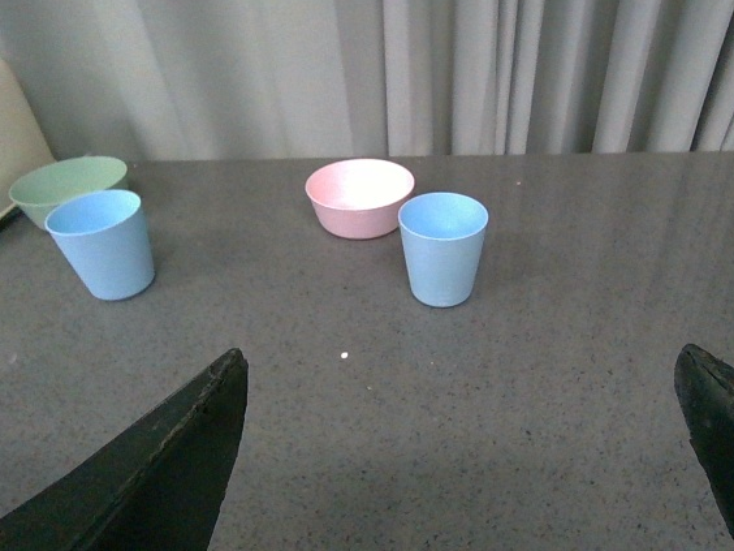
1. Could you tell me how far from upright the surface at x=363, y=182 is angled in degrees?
39
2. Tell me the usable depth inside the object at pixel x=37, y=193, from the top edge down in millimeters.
23
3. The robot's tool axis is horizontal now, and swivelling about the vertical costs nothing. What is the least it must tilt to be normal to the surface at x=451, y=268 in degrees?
9
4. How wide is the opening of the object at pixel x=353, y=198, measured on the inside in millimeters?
122
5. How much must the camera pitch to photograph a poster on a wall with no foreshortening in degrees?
36
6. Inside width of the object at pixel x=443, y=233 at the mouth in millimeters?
71
